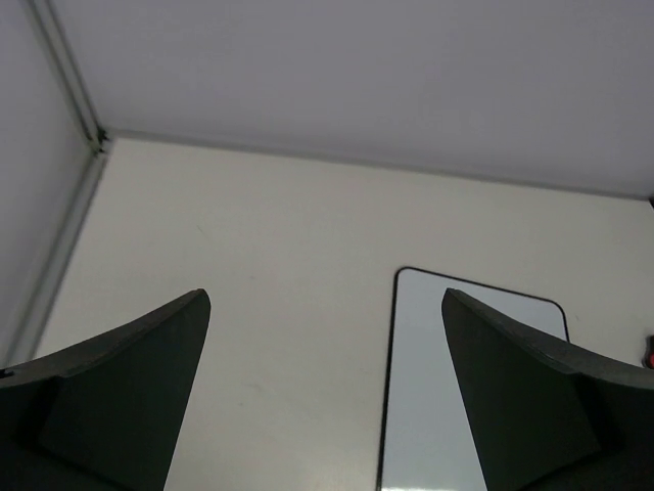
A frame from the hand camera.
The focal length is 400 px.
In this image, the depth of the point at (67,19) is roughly 568 mm.
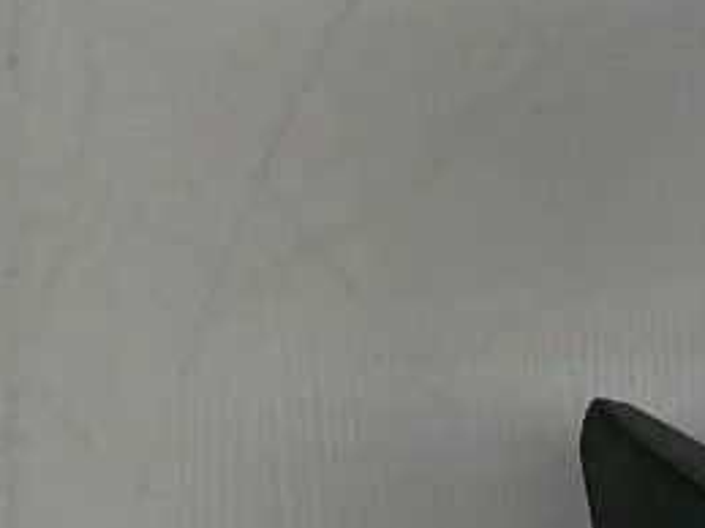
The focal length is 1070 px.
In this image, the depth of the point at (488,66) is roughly 363 mm.
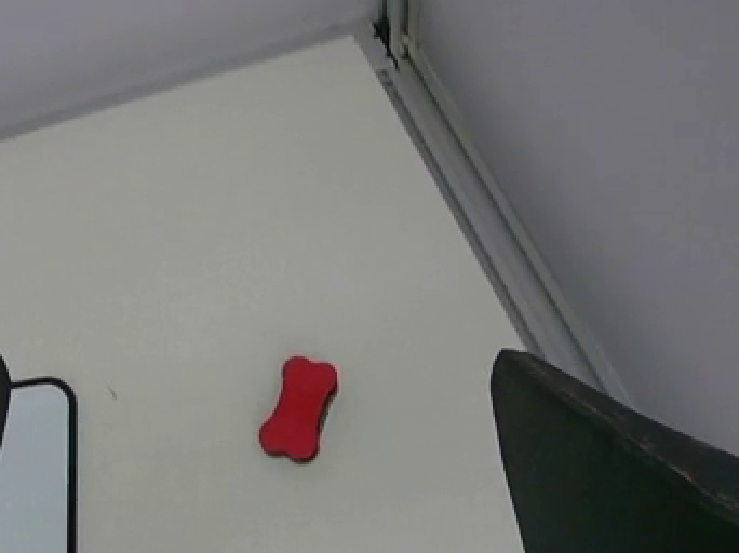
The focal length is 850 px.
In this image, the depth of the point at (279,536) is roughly 552 mm.
